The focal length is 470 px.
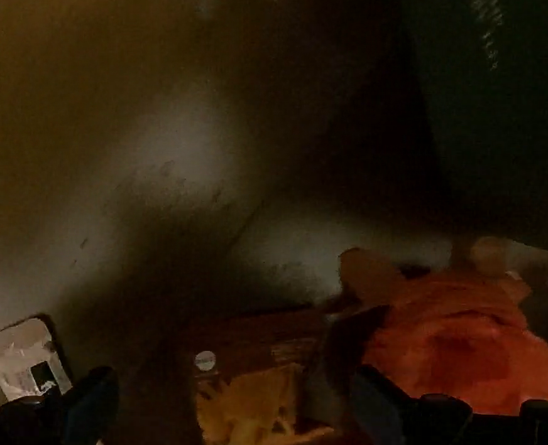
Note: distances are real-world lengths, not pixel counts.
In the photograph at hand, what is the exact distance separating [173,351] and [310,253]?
0.06m

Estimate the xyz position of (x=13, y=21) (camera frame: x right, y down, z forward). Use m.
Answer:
(-0.090, -0.074, 0.137)

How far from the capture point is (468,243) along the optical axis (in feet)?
0.60

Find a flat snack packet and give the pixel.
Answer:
(259, 396)

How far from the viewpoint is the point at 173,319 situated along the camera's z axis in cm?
15.8

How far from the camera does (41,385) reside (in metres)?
0.14

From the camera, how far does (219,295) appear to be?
161 millimetres

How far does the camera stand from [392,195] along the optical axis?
175 mm

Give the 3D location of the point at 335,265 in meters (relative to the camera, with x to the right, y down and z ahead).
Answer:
(0.022, 0.015, 0.170)

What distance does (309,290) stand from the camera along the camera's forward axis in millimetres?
168

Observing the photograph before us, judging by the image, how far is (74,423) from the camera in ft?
0.31

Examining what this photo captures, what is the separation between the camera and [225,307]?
162 mm
